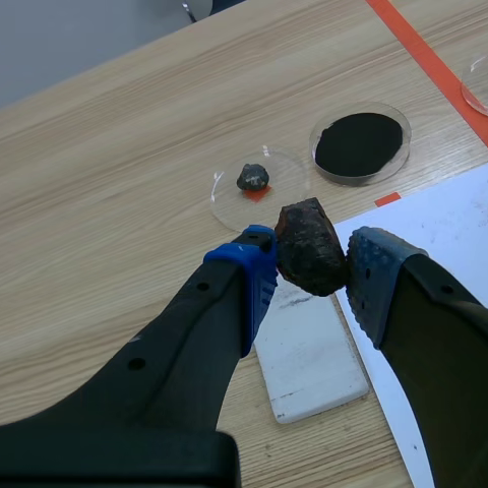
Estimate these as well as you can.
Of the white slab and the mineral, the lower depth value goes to the mineral.
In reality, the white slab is 6 cm wide.
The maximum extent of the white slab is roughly 9 cm.
